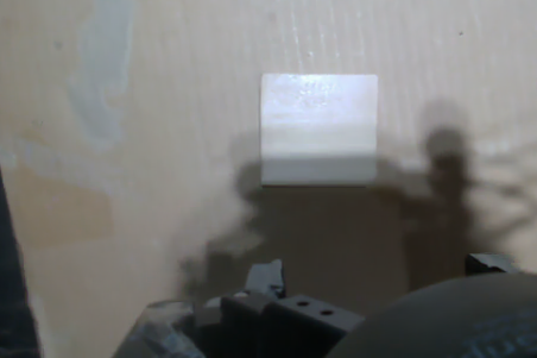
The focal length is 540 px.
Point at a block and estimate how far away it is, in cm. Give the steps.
Position in the image: (316, 106)
Opposite edges: (261, 129), (376, 129)
Size in pixels = 376 - 261 = 115 px
Actual size: about 5.8 cm
Depth = focal length * actual size / size in pixels = 540 * 5.8 / 115 = 27.2 cm
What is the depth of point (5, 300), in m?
0.35
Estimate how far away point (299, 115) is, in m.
0.27
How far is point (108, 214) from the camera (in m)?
0.34
